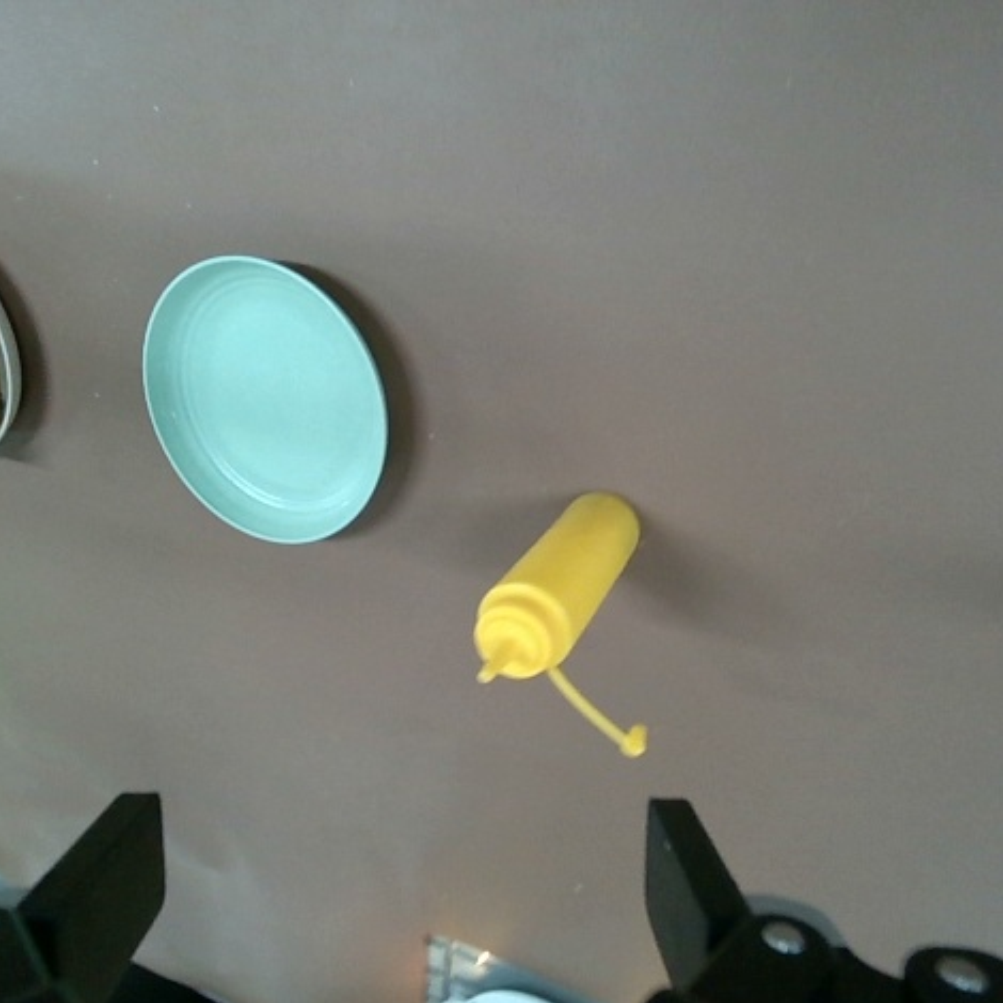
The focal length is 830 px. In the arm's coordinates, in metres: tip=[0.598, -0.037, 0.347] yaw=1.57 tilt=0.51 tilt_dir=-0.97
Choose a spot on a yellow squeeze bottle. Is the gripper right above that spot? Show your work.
Yellow squeeze bottle: pixel (543, 602)
Spot straight below the gripper: (701, 400)
Error right in the image ≈ -0.041 m
Error up in the image ≈ -0.063 m
Image right, in the arm's axes = (cos(yaw), sin(yaw)) = (cos(1.57), sin(1.57)) = (0.001, 1.000)
Image up, in the arm's axes = (-sin(yaw), cos(yaw)) = (-1.000, 0.001)
Move = error right × image right + error up × image up = -0.041 × (0.001, 1.000) + (-0.063) × (-1.000, 0.001) = (0.063, -0.041) m
Goal = tip + move = (0.598, -0.037) + (0.063, -0.041) = (0.661, -0.078) m
Length of the move = √(0.063² + (-0.041)²) = 0.075 m
Lined up (within 0.02 m)? 0.075 ≥ 0.02, so no
